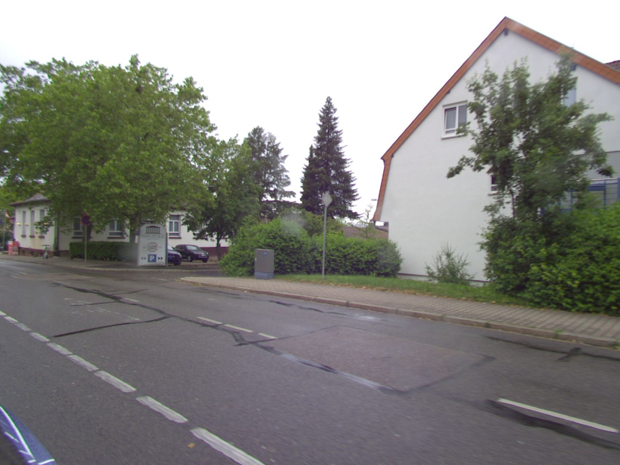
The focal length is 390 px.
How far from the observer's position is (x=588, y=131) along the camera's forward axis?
337 inches

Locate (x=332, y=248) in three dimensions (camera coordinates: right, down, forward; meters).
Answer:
(1.03, 0.72, 17.88)

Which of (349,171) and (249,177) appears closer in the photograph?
(249,177)

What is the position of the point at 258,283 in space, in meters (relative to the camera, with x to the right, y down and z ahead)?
(-1.73, 1.70, 13.53)

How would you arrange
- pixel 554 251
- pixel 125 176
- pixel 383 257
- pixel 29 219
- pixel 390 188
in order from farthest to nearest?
1. pixel 29 219
2. pixel 125 176
3. pixel 390 188
4. pixel 383 257
5. pixel 554 251

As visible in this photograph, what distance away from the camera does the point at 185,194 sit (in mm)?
21772

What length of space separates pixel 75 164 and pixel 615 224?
23007 millimetres

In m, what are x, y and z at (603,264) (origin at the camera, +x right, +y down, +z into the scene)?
(5.85, 0.62, 7.61)

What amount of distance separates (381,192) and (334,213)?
2267 cm

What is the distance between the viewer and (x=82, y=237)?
106 feet

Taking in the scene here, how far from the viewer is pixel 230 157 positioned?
25.7 metres

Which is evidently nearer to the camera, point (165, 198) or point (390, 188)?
point (390, 188)

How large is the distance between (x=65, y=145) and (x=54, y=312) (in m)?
17.5

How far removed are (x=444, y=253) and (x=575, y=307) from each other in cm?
1016

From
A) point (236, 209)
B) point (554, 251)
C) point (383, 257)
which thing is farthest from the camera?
point (236, 209)

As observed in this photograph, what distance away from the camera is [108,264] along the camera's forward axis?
2583 centimetres

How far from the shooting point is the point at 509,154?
8.89 m

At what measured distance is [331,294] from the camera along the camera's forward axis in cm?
1074

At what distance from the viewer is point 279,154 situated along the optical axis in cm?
5495

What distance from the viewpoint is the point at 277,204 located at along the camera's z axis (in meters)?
53.4

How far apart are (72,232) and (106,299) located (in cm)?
3087

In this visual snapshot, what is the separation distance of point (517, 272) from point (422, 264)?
961 centimetres

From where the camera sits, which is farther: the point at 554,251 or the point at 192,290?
the point at 192,290
